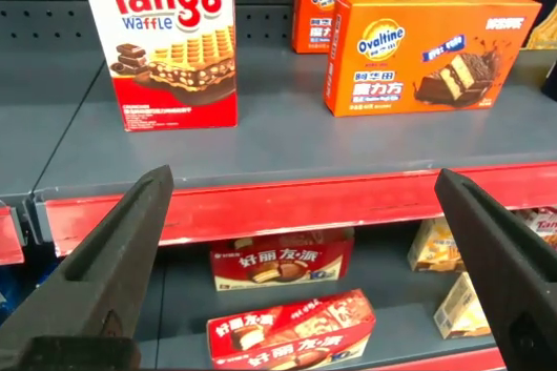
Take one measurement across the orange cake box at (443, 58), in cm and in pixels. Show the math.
True span ≈ 17.4 cm
Edge pixels: (329, 58), (515, 58)
Span in the image = 515 − 329 = 186 px
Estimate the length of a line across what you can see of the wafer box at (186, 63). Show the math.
True span ≈ 9.7 cm
Edge pixels: (106, 65), (234, 63)
Span in the image = √((234 − 106)² + (65 − 63)²) = 128 px
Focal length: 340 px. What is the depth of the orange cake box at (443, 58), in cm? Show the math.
Distance from the camera = focal length × true span / span in the image = 340 × 17.4 / 186 = 31.8 cm
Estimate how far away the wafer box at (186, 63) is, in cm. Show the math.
Distance from the camera = focal length × true span / span in the image = 340 × 9.7 / 128 = 25.8 cm
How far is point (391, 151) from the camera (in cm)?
28.1
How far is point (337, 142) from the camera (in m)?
0.291
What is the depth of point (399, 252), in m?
0.721
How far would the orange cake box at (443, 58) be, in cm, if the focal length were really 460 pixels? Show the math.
Distance from the camera = focal length × true span / span in the image = 460 × 17.4 / 186 = 43.0 cm
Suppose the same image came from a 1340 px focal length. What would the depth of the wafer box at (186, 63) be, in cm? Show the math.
Distance from the camera = focal length × true span / span in the image = 1340 × 9.7 / 128 = 101.5 cm
